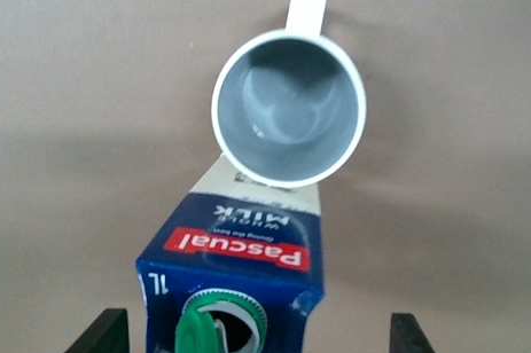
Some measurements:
hey which is further back, the cup or the milk The cup.
In this image, is the cup narrower than 100 mm? Answer yes or no. Yes.
